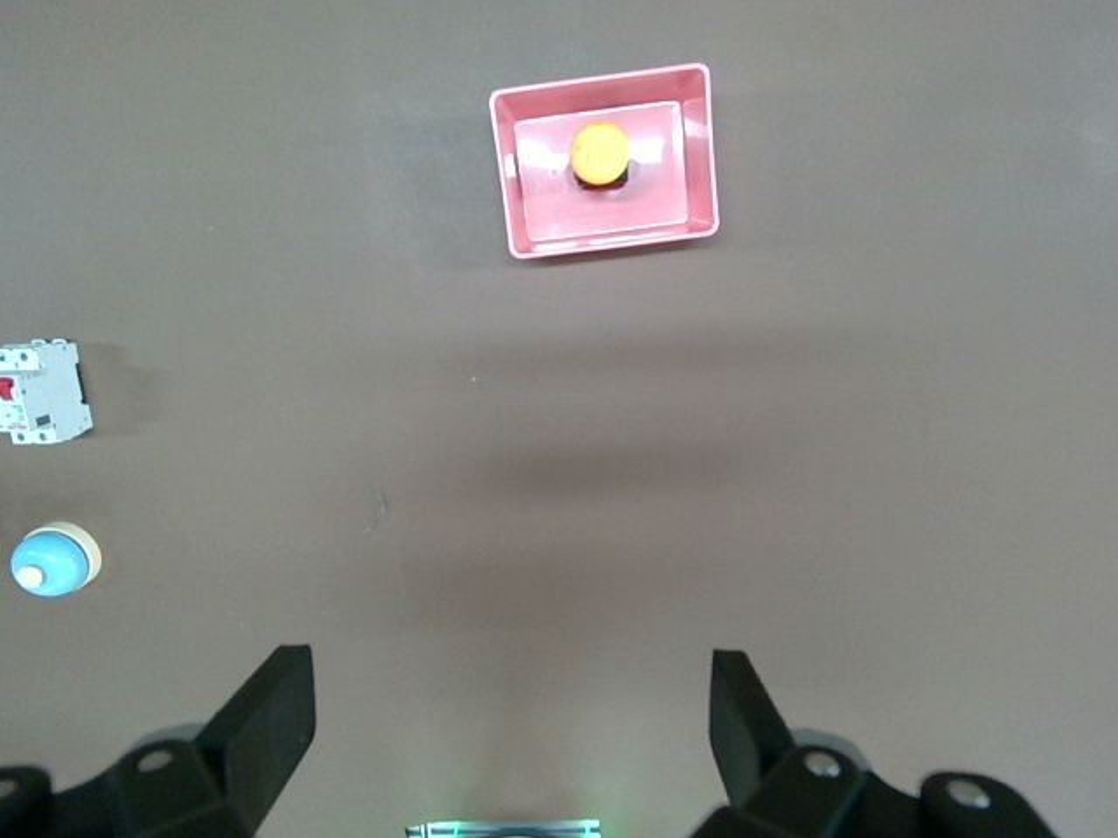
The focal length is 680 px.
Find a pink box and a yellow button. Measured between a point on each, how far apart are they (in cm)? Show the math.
Pink box: pixel (666, 201), depth ≈ 51.8 cm
Yellow button: pixel (600, 147), depth ≈ 43.5 cm
Offset in the image plane ≈ 5.6 cm
Depth offset = 51.8 - 43.5 = 8.3 cm
Total distance = sqrt(offset in the image plane^2 + depth offset^2) = sqrt(5.6^2 + 8.3^2) = 10.0 cm
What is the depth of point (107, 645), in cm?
63.0
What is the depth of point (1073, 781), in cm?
65.6
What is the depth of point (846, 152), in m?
0.511
